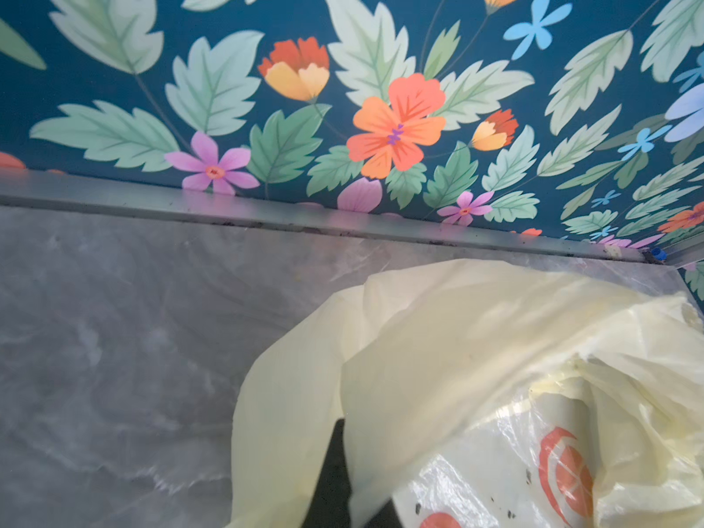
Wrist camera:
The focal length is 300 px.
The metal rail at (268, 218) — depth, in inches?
9.5
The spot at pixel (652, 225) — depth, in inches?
16.4
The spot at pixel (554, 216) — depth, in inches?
13.9
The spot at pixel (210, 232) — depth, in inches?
8.4
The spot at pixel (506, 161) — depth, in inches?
10.3
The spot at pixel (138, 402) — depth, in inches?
6.3
